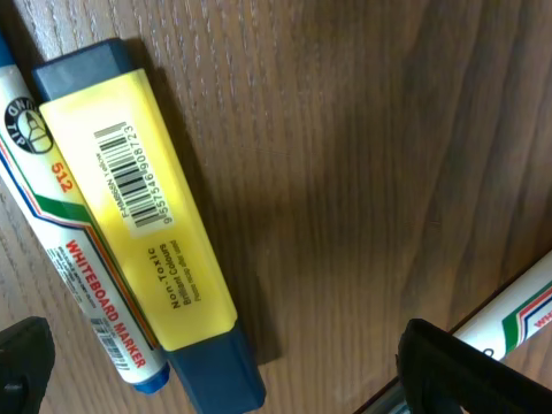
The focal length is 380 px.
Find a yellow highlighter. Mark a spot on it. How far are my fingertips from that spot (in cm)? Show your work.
Where the fingertips would meet: at (218, 339), depth: about 9.5 cm
Yellow highlighter: at (100, 113), depth: about 8.5 cm
Ahead = object depth - fingertip depth = 8.5 - 9.5 = -1.0 cm
Right of the fingertips: about -2.7 cm
Down from the fingertips: about -5.5 cm
Straight-line distance = sqrt(ahead^2 + right^2 + down^2) = sqrt((-1.0)^2 + (-2.7)^2 + (-5.5)^2) = 6.2 cm
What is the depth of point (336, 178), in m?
0.11
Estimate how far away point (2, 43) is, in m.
0.08
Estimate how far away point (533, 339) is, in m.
0.15
